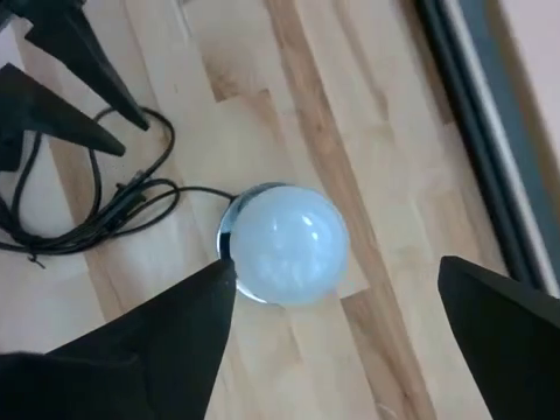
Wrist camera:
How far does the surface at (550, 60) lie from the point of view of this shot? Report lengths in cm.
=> Around 32.6 cm
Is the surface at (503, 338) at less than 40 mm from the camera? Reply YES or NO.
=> NO
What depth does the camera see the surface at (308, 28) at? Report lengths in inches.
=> Around 13.0 in
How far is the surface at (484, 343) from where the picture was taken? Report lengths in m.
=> Around 0.081 m
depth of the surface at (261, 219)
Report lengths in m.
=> Around 0.177 m
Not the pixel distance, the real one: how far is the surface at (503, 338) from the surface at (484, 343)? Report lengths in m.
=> Around 0.007 m
